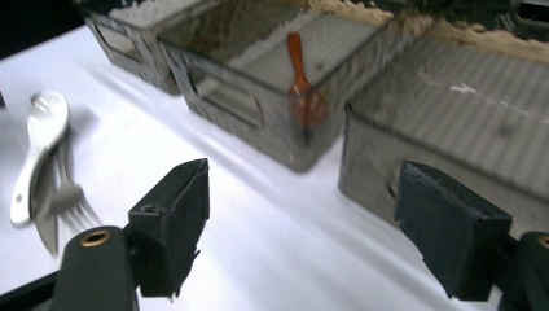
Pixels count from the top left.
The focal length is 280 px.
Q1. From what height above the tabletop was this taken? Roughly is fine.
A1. The camera is at 18 cm.

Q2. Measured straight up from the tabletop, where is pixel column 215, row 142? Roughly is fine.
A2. Its height is 0 cm.

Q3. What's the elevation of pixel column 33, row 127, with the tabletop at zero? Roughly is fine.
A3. Its height is 2 cm.

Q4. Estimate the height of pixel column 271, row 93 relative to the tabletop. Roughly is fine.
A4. Its height is 7 cm.

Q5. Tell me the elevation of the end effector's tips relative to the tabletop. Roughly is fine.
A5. I'd estimate 9 cm.

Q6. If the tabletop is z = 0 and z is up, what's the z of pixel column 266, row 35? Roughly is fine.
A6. Its height is 2 cm.

